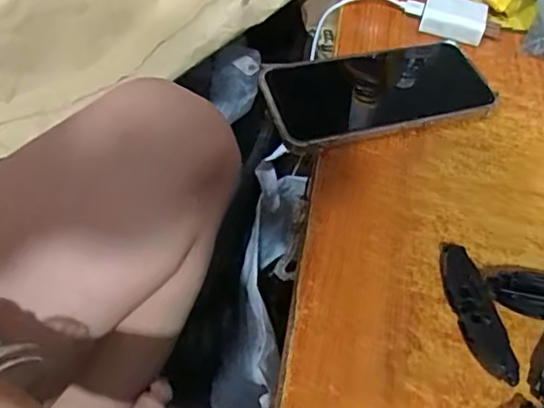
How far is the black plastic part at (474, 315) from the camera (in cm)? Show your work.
Opposite edges: (446, 243), (509, 386)
Physical size ~ 8.6 cm
Size in the image = sqrt((509 - 446)**2 + (386 - 243)**2) = 156 px
Focal length ~ 580 px
Distance from the camera = focal length * physical size / size in the image = 580 * 8.6 / 156 = 32.0 cm
